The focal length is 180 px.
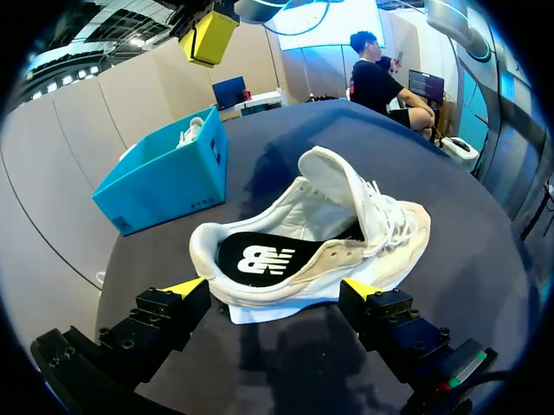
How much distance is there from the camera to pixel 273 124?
0.64 metres

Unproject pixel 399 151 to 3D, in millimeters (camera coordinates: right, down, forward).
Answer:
(328, -159, 384)

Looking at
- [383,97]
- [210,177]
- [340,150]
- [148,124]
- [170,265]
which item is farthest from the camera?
[148,124]

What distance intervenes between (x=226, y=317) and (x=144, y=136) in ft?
8.40

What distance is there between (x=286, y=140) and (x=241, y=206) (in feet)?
0.93

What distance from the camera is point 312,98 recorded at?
1463 mm

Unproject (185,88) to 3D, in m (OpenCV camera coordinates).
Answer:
(-1.154, -1.593, 1.754)

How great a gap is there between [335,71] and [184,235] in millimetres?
2221

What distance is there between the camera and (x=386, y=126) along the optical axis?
0.50 m

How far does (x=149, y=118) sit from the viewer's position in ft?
5.76

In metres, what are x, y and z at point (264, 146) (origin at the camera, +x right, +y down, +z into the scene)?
(-0.031, -0.189, 0.506)

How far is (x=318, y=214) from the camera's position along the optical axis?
7.66 inches

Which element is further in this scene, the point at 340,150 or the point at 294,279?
the point at 340,150

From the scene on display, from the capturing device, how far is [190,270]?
25.7 cm

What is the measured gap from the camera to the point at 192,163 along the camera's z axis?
28.2 cm

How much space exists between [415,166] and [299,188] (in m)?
0.36

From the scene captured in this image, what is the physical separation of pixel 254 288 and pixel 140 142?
2.132ft

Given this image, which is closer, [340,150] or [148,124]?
[340,150]

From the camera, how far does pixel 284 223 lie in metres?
0.19

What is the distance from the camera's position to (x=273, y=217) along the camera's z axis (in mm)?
185

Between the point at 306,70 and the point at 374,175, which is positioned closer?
the point at 374,175

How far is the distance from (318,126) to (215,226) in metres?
0.54

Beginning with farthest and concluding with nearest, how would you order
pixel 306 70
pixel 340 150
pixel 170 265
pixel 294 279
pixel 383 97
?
pixel 306 70 → pixel 383 97 → pixel 340 150 → pixel 170 265 → pixel 294 279
